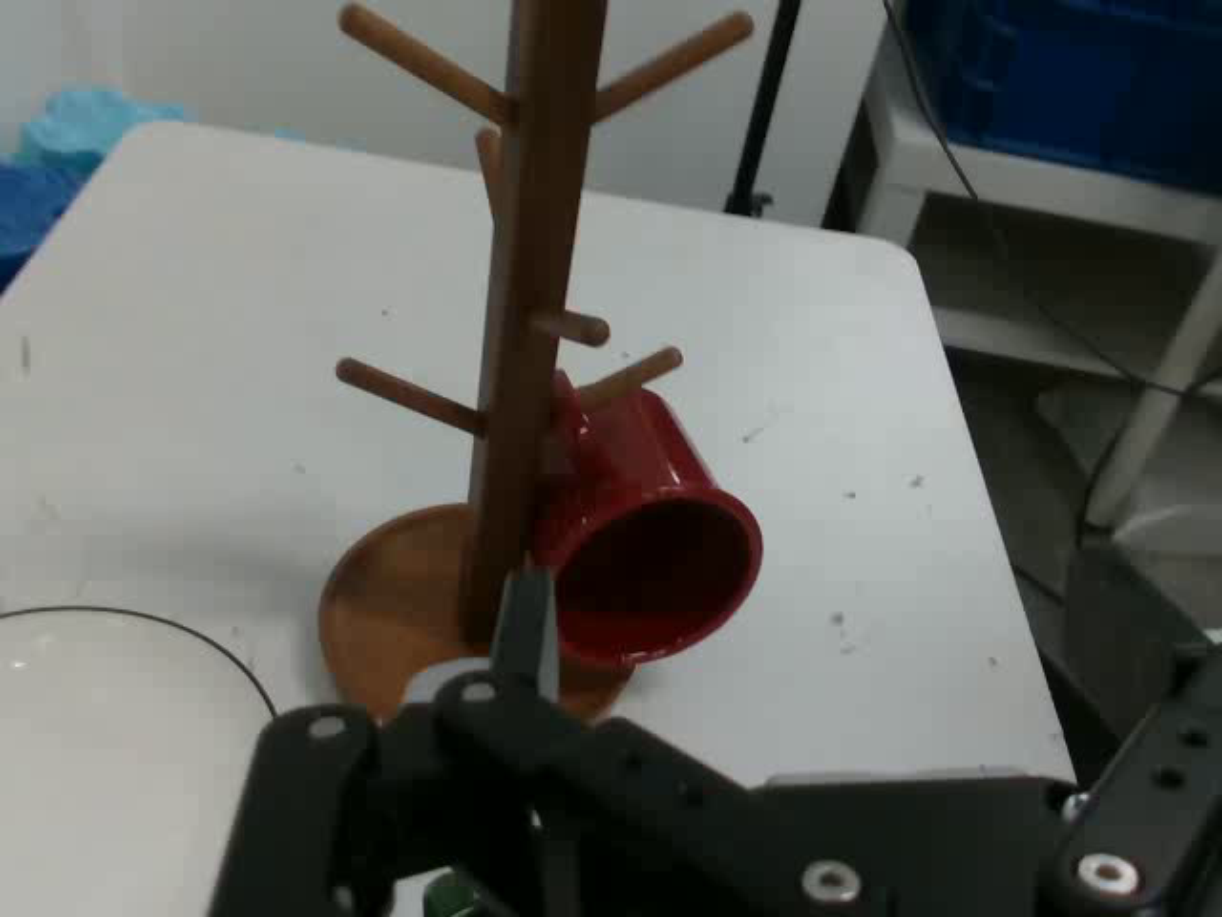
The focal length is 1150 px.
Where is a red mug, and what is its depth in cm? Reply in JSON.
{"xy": [652, 553], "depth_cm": 53.6}
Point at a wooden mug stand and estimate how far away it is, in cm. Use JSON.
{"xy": [413, 591], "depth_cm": 53.7}
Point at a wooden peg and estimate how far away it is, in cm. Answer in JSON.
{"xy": [676, 62], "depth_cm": 36.7}
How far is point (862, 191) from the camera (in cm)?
152.5
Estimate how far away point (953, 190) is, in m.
1.304
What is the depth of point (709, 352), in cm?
74.7
